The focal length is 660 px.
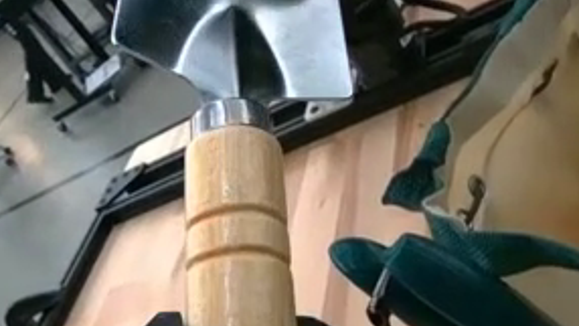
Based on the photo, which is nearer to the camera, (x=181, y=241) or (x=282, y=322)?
(x=282, y=322)

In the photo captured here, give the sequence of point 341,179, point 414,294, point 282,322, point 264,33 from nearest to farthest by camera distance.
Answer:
point 282,322 < point 264,33 < point 414,294 < point 341,179

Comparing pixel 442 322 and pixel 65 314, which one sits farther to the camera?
pixel 65 314

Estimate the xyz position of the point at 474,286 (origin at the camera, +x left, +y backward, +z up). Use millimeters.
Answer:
(-54, -202, -37)

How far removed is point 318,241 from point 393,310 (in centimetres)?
34.1

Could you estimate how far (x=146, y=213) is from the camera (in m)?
0.79

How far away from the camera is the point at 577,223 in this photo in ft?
1.14

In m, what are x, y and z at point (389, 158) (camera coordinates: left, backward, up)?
(-0.084, -0.599, 0.002)

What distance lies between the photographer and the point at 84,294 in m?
0.71

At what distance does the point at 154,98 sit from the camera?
408.8 cm

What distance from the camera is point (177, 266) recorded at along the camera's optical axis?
25.55 inches

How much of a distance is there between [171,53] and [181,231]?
1.892 ft

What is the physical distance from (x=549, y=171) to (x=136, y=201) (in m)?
0.56

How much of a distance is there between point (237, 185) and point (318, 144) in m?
0.58

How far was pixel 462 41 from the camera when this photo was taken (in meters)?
0.65

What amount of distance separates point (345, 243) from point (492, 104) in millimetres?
106

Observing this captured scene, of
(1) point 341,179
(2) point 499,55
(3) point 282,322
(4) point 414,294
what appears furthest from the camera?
(1) point 341,179

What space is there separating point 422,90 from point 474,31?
0.07m

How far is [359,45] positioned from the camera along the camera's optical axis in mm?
634

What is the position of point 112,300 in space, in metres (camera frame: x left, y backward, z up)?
(0.185, -0.660, -0.144)

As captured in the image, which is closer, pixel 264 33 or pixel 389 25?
pixel 264 33

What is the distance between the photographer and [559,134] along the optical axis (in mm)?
343

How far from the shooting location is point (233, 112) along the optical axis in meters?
0.12
